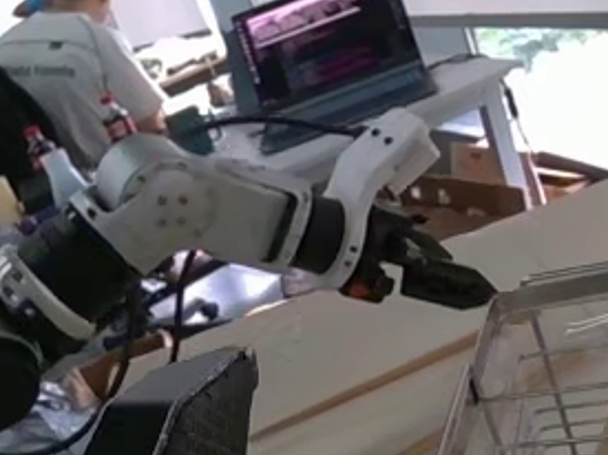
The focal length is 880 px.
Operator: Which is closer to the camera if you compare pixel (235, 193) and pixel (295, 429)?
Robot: pixel (235, 193)
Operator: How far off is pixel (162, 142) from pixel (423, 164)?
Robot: 15.6 centimetres
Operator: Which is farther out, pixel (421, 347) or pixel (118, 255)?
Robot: pixel (421, 347)
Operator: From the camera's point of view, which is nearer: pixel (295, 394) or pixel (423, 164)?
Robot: pixel (423, 164)
